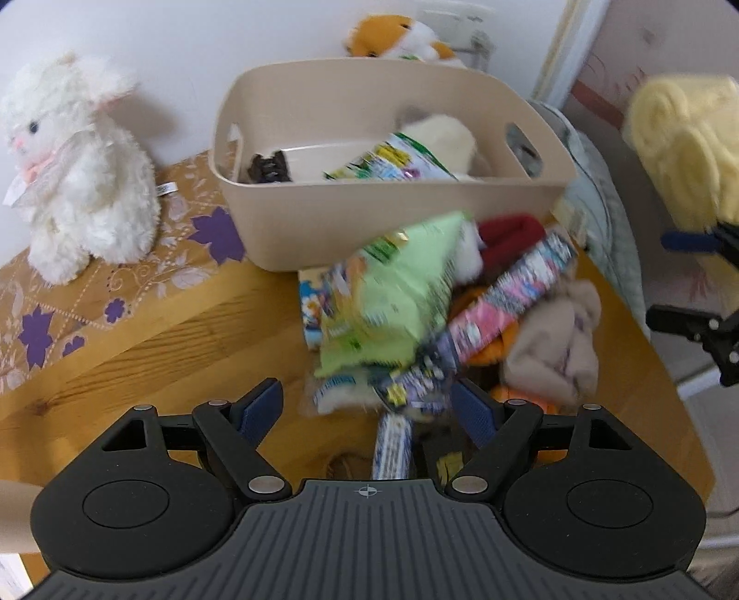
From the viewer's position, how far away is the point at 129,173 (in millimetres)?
258

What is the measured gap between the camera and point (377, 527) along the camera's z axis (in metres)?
0.050

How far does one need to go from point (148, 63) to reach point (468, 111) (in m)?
0.372

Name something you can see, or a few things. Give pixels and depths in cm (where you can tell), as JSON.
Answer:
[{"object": "beige bin", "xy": [393, 222]}, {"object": "wooden table", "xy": [139, 333], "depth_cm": 26.0}]

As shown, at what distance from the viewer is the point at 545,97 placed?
615 mm

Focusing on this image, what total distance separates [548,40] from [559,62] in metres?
0.062

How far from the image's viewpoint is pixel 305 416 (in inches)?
9.68

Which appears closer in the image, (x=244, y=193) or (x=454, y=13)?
(x=244, y=193)

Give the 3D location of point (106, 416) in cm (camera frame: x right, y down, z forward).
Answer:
(-22.4, 9.8, 22.0)

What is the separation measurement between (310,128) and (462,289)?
0.263m

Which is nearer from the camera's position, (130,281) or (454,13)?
(130,281)

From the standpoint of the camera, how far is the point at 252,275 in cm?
29.9

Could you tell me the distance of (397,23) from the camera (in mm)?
311

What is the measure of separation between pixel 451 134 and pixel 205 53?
0.292 meters

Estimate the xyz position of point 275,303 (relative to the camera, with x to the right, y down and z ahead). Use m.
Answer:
(-0.080, 0.001, 0.287)

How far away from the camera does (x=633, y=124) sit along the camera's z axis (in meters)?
0.375

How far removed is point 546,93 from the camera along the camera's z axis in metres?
0.607

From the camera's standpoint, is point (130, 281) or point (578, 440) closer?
point (578, 440)
